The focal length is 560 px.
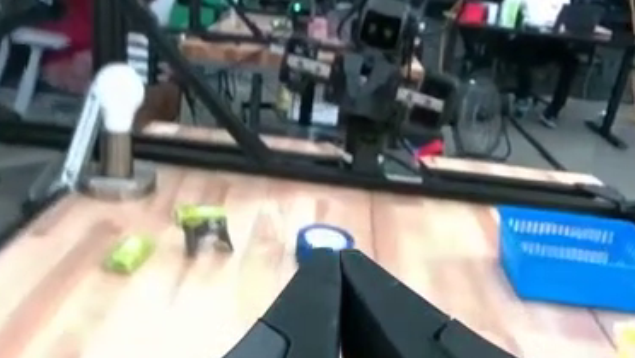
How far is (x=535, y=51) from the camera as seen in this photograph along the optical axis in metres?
3.81

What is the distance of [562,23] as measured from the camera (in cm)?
364.9

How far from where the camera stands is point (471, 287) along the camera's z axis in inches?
22.57

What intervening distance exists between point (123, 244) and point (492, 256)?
402 mm

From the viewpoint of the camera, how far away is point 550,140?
12.984ft

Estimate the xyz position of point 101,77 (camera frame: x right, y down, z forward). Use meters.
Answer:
(-0.252, -0.118, 0.639)

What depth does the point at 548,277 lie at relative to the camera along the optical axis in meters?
0.54

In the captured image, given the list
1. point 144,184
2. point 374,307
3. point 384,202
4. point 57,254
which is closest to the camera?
point 374,307

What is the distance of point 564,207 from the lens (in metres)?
0.77

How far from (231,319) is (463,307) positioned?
0.22 meters

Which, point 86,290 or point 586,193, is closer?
point 86,290

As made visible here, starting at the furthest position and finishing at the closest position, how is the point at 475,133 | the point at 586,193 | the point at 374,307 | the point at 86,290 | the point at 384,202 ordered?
the point at 475,133, the point at 586,193, the point at 384,202, the point at 86,290, the point at 374,307

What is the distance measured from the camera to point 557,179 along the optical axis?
0.86m

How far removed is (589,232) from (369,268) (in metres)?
0.62

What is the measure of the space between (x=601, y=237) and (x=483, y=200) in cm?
17.2

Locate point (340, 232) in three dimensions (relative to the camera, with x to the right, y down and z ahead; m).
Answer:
(0.024, 0.058, 0.598)

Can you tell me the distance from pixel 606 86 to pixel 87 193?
14.715 ft

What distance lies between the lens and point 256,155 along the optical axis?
2.603 feet

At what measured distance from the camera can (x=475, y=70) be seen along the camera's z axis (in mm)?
3831

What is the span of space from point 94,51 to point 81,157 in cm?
14.0

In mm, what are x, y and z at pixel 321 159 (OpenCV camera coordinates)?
(5, -28, 805)

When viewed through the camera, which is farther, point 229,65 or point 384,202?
point 229,65
